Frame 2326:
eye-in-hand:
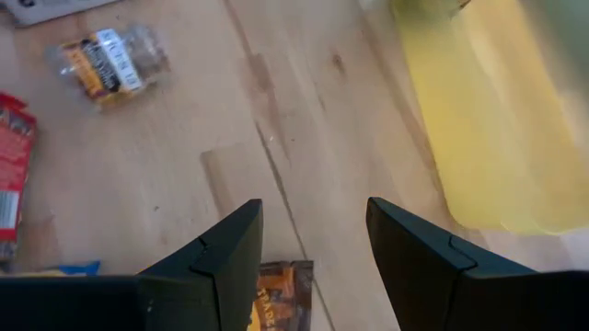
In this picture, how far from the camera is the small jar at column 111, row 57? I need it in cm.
Approximately 16.3 centimeters
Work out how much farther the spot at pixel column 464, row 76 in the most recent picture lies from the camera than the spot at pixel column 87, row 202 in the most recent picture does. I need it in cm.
Approximately 4.2 centimeters
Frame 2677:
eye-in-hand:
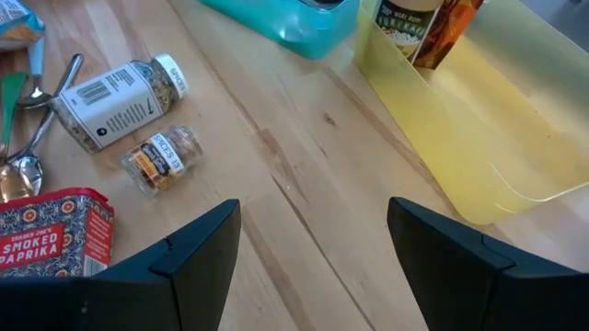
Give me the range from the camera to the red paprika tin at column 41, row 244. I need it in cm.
Approximately 18.2 centimeters
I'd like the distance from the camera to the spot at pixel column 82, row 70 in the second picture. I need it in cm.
Approximately 32.5 centimeters
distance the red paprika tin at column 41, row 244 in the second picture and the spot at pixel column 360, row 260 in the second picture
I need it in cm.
Approximately 21.4 centimeters
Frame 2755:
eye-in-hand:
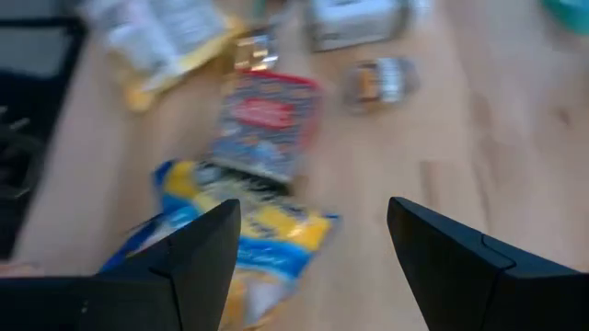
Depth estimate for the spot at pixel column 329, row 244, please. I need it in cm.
Approximately 22.3 centimeters
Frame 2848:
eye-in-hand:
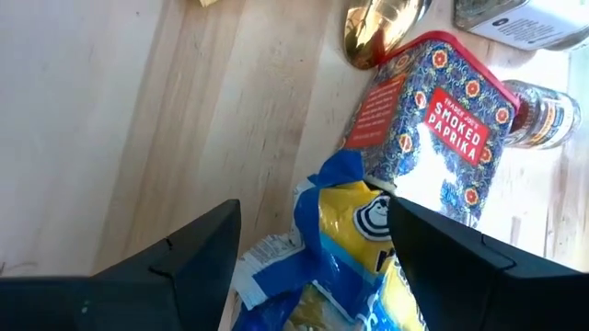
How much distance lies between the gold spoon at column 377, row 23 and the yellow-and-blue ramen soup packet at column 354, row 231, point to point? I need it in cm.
Approximately 11.6 centimeters
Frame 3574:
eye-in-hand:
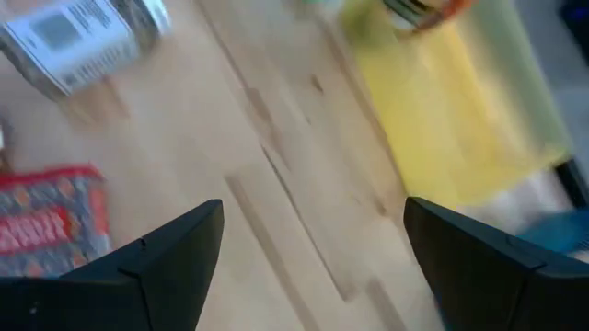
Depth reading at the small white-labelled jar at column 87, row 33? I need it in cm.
Approximately 20.7 centimeters
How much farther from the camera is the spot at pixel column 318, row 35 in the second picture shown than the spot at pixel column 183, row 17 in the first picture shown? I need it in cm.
10.2 centimeters
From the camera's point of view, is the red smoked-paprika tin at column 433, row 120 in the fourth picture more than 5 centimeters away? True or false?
True
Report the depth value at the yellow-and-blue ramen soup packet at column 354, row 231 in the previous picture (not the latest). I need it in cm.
Approximately 10.7 centimeters
